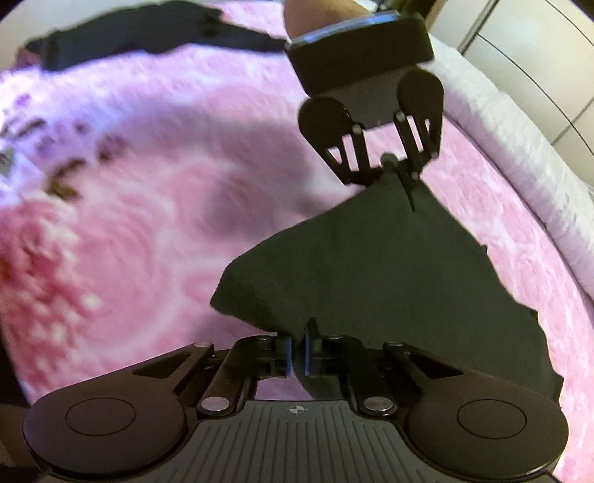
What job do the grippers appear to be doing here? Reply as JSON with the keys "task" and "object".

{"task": "handling or folding fabric", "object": "dark cloth"}

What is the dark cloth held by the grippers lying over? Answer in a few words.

A pink floral bedspread

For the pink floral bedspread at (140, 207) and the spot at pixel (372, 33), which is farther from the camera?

the pink floral bedspread at (140, 207)

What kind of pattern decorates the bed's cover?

It has a print of large flowers in pink and purple tones.

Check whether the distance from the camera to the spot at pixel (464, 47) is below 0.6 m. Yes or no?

no

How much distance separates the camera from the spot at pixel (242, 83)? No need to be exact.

approx. 0.33 m

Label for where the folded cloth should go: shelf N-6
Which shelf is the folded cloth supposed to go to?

The folded cloth should go to shelf N-6.

